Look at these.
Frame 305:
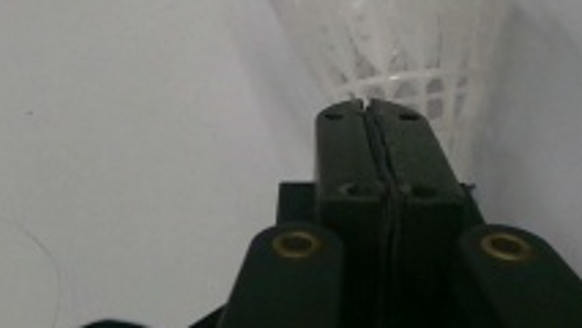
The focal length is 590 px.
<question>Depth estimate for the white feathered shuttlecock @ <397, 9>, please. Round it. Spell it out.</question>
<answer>Twelve centimetres</answer>
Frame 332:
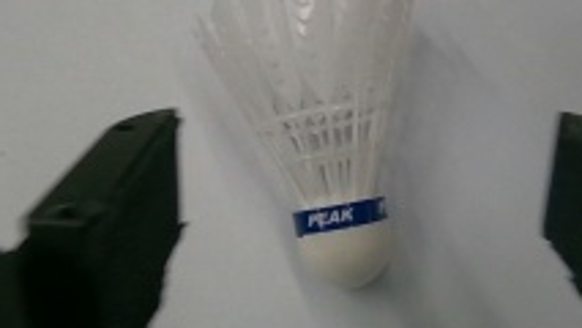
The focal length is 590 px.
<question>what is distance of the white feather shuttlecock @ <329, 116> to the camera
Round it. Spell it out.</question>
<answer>Sixteen centimetres</answer>
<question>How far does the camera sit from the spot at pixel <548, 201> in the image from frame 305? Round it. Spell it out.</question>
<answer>Fifteen centimetres</answer>
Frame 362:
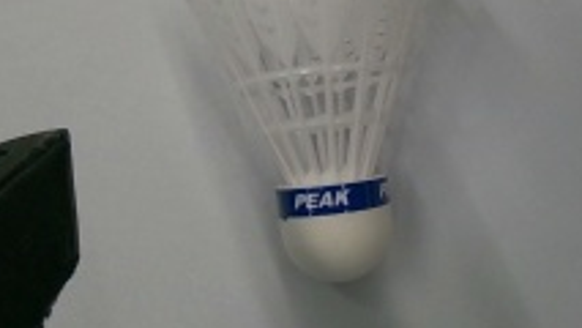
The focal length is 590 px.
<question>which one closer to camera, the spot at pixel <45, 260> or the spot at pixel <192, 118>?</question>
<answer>The spot at pixel <45, 260></answer>
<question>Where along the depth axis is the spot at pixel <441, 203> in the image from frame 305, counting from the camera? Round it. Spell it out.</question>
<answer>Eight centimetres</answer>
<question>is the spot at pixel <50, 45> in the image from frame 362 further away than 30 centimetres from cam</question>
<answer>Nope</answer>
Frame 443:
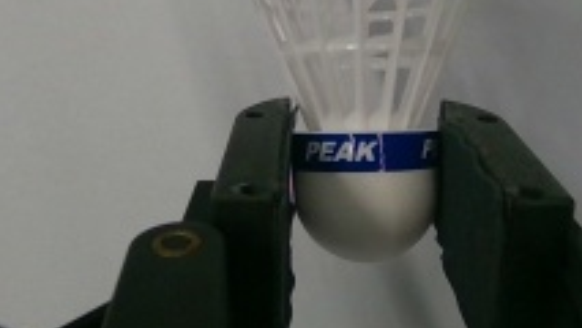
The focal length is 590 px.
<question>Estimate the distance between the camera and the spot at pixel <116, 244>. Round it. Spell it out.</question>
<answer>Fifteen centimetres</answer>
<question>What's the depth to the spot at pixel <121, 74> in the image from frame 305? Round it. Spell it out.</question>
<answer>Eighteen centimetres</answer>
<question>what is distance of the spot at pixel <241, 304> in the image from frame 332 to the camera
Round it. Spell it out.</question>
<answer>Eighteen centimetres</answer>
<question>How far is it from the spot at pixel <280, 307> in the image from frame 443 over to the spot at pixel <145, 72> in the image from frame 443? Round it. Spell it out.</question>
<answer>Ten centimetres</answer>
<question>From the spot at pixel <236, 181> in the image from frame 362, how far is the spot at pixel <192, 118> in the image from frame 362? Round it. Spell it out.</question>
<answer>Two centimetres</answer>
